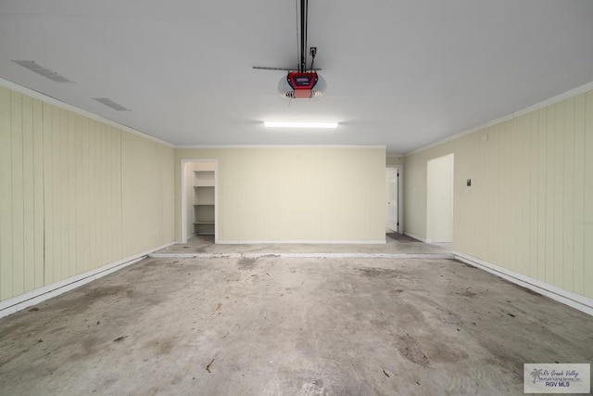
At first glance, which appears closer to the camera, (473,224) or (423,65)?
(423,65)

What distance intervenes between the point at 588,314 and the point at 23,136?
706 centimetres

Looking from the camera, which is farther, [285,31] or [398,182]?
[398,182]

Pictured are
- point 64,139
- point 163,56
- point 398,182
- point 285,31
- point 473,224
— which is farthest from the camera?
point 398,182

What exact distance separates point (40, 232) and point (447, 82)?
17.5 feet

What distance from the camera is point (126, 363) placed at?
5.72ft

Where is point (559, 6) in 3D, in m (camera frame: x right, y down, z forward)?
(1.77, -1.29, 1.43)

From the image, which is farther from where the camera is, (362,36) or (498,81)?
(498,81)

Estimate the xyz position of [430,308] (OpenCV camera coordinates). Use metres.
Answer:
(1.63, 1.34, 2.58)

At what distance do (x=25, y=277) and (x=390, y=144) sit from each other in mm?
6964

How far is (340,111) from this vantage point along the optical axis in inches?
131

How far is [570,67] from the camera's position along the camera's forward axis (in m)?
2.13

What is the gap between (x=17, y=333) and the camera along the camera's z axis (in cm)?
211

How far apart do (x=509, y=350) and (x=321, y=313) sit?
1701mm

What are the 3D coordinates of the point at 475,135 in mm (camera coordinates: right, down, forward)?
(3500, -1212, 4137)

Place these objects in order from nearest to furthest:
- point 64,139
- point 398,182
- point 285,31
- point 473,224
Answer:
point 285,31, point 64,139, point 473,224, point 398,182

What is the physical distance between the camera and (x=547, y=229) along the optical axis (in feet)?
9.68

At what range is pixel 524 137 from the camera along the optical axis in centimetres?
324

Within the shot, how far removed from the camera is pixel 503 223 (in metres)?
3.58

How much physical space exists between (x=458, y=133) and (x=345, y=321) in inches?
179

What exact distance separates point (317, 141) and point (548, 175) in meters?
3.96

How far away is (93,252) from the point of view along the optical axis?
137 inches

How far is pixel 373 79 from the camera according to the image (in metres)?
2.37
